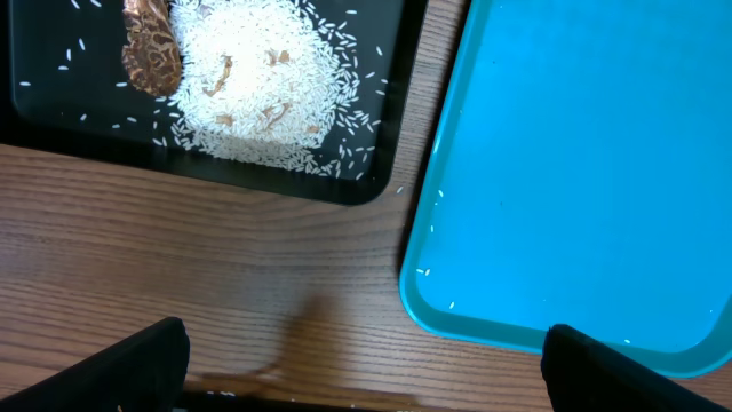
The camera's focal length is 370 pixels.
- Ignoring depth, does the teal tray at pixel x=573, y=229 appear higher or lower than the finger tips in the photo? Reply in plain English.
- In the photo, the teal tray at pixel x=573, y=229 appears higher than the finger tips.
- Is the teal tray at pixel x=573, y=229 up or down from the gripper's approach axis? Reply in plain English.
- Move the gripper down.
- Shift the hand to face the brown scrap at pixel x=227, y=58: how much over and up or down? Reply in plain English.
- 9.3 cm left and 5.2 cm up.
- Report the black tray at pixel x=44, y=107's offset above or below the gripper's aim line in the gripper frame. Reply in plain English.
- Just 2.3 cm up.
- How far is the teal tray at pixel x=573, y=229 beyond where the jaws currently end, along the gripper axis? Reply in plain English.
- 18.6 cm forward.
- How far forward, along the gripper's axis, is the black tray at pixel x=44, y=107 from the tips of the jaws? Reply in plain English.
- Close to 18.5 cm.
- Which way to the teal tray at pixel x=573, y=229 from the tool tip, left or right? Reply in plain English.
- Should be right.
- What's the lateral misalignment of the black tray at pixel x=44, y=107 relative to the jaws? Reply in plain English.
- 22.2 cm left, roughly.
